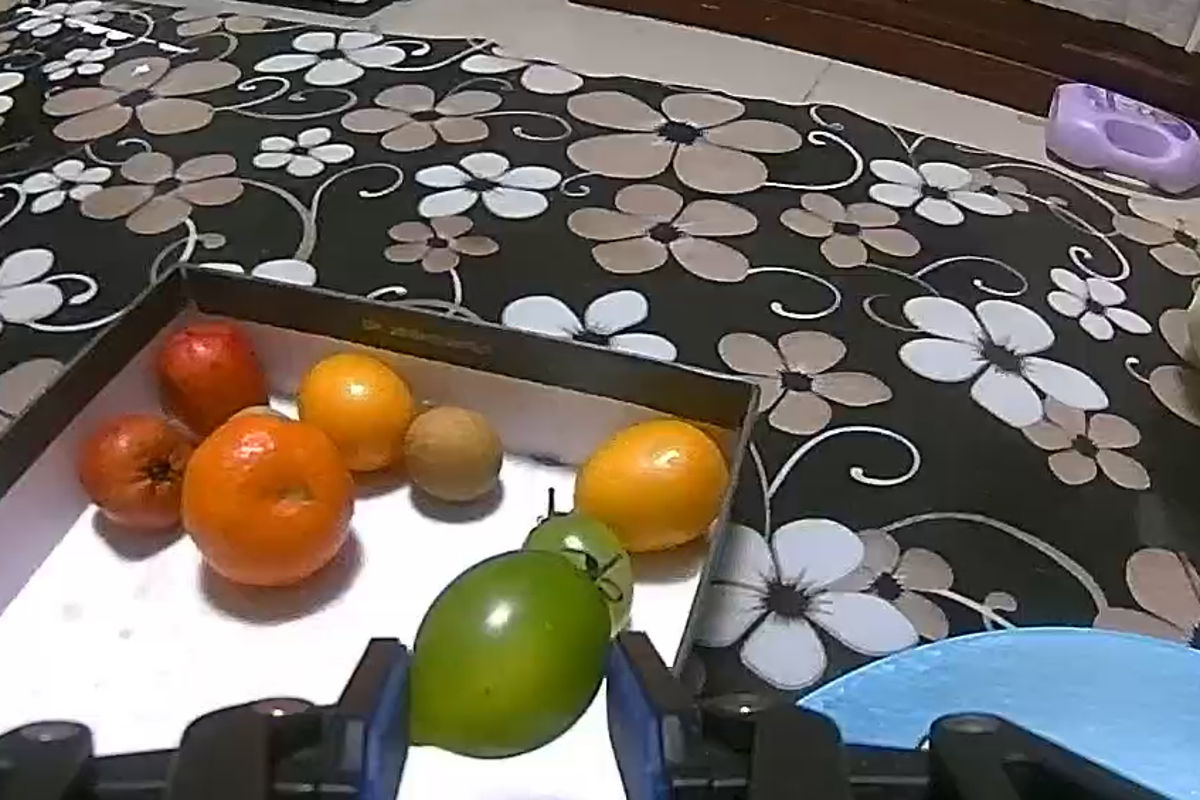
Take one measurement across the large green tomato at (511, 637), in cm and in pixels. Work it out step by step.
Actual size ≈ 2.8 cm
Endpoints: (507, 756), (514, 551)
Apparent size = √((514 − 507)² + (756 − 551)²) = 205 px
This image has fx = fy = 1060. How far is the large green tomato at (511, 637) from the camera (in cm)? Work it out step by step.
Distance from the camera = focal length × actual size ÷ apparent size = 1060 × 2.8 ÷ 205 = 14.5 cm
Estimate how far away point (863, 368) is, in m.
0.327
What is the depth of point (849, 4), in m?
1.575
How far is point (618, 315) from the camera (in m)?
0.353
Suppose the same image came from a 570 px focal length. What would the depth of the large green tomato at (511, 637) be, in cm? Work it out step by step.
Distance from the camera = focal length × actual size ÷ apparent size = 570 × 2.8 ÷ 205 = 7.8 cm
